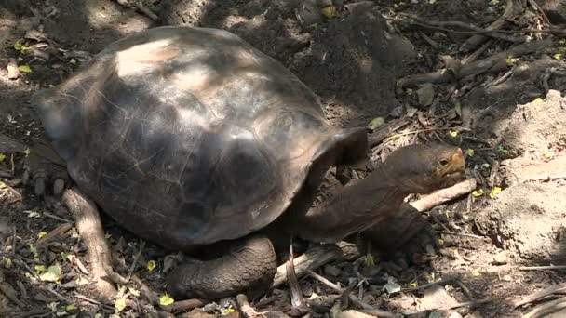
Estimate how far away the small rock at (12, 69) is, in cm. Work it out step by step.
Edge pixels: (13, 60), (13, 79)
Actual size: about 16.2 cm
Apparent size = 79 - 60 = 19 px
Focal length: about 730 px
Depth = focal length * actual size / apparent size = 730 * 16.2 / 19 = 622.4 cm
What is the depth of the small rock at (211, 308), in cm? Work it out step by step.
Edge pixels: (202, 310), (219, 305)
Actual size: about 10.9 cm
Apparent size = sqrt((219 - 202)^2 + (310 - 305)^2) = 18 px
Depth = focal length * actual size / apparent size = 730 * 10.9 / 18 = 442.1 cm
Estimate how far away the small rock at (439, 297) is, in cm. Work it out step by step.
Edge pixels: (420, 305), (459, 303)
Actual size: about 23.1 cm
Apparent size = sqrt((459 - 420)^2 + (305 - 303)^2) = 39 px
Depth = focal length * actual size / apparent size = 730 * 23.1 / 39 = 432.4 cm
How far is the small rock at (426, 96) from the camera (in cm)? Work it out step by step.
Edge pixels: (425, 83), (425, 107)
Actual size: about 19.0 cm
Apparent size = 107 - 83 = 24 px
Depth = focal length * actual size / apparent size = 730 * 19.0 / 24 = 577.9 cm
